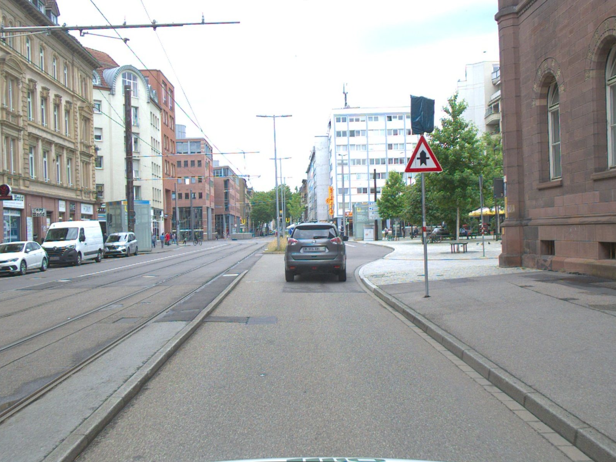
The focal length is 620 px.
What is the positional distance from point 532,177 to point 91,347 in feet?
44.7

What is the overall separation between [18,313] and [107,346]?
494 centimetres

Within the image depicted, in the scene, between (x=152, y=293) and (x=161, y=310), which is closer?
(x=161, y=310)

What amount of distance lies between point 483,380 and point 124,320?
652 cm

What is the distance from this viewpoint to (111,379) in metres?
6.11

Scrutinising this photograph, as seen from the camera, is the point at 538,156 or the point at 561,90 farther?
the point at 538,156

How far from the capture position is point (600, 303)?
31.2 feet

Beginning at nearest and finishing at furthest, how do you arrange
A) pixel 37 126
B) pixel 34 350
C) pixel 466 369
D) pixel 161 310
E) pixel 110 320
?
1. pixel 466 369
2. pixel 34 350
3. pixel 110 320
4. pixel 161 310
5. pixel 37 126

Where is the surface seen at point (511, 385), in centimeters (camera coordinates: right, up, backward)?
(195, -141, -599)

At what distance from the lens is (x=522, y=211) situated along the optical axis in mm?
18319

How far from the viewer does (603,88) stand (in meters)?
14.1

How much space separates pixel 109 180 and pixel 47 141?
2695 cm

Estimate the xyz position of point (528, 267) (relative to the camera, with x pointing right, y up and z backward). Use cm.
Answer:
(613, -98, -1735)

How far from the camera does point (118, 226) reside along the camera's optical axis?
55.8 meters

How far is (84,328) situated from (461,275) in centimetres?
1024

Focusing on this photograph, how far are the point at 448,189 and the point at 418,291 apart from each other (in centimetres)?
1986

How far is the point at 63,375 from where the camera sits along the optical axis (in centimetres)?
655

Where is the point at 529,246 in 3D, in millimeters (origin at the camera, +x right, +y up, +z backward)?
(6276, -416, -17653)

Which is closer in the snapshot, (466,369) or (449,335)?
(466,369)

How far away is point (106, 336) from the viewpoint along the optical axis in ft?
29.5

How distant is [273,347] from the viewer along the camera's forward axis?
27.1 feet

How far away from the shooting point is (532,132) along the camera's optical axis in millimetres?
17599

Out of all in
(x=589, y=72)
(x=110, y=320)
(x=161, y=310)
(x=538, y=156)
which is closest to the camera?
(x=110, y=320)
